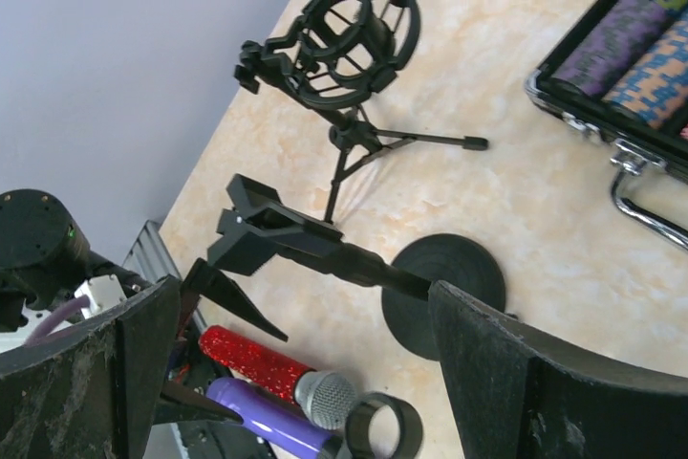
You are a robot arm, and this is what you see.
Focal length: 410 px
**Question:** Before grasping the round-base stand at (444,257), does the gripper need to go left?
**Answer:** no

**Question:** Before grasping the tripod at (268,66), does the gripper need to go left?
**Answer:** yes

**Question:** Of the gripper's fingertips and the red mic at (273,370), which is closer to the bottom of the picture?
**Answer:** the red mic at (273,370)

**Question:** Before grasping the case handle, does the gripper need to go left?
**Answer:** no

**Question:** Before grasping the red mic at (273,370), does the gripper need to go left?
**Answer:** yes

